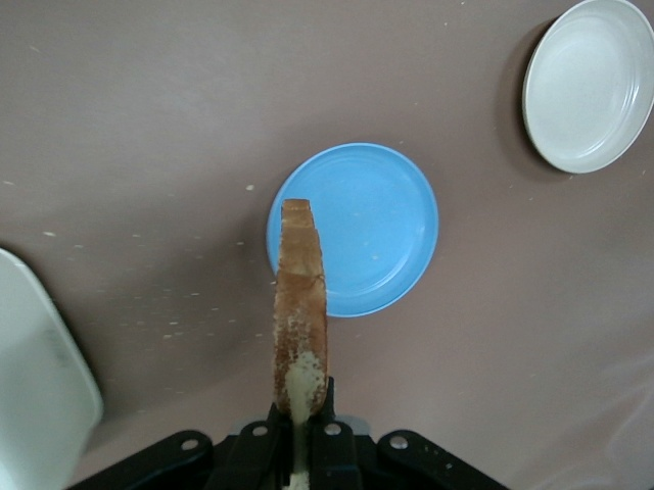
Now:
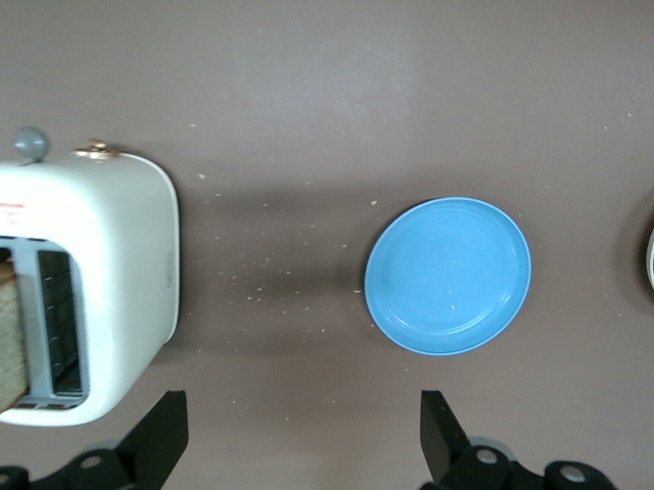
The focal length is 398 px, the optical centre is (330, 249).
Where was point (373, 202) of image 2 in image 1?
[249, 187]
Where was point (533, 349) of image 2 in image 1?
[468, 264]
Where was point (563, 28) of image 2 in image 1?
out of view
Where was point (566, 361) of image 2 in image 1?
[501, 262]
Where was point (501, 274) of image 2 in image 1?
[407, 206]
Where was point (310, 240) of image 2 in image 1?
[202, 252]
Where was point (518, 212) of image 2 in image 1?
[398, 140]
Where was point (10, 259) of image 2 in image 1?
out of view
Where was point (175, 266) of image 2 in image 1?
[65, 341]
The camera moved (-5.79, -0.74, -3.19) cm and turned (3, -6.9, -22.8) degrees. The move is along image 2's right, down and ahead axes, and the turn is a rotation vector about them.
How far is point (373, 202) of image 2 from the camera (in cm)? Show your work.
Match in image 1: (249, 187)
Lens distortion: small
Corrected for the turn = (249, 187) rotated by (-3, 6.9, 22.8) degrees = (323, 192)
Shift in x = 323 - 373 = -50 px
Pixels from centre = 323 - 330 = -7 px
Depth = (focal length * move right - pixels from centre * move ahead) / shift = (398 * (-5.79) - (-7) * (-3.19)) / (-50) = (-2304.42 - 22.33) / (-50) = -2326.75 / (-50) = 46.5 cm
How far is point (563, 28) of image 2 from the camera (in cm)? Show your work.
Match in image 1: out of view, so can't triangulate
Estimated depth ≈ 41.7 cm
